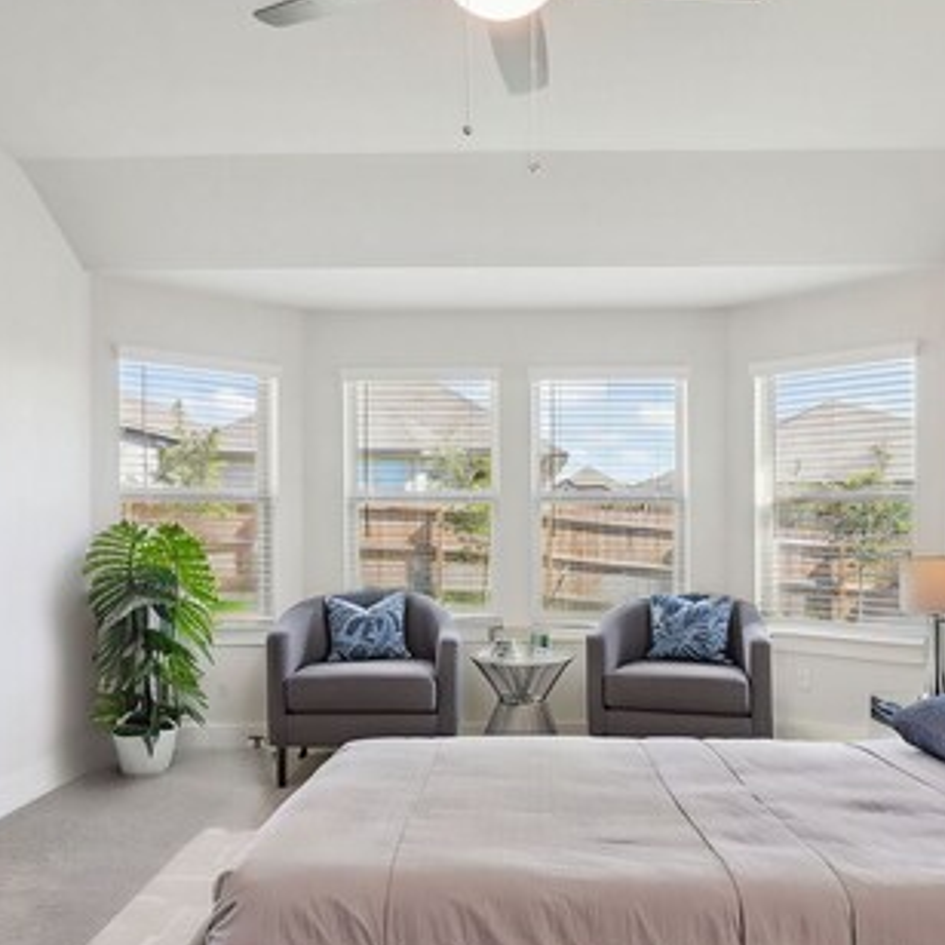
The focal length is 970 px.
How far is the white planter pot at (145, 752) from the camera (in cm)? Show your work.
Edges: (112, 743), (177, 743)
Physical size ≈ 32.9 cm
Apparent size = 177 - 112 = 65 px
Depth = focal length × physical size / apparent size = 970 × 32.9 / 65 = 491.0 cm
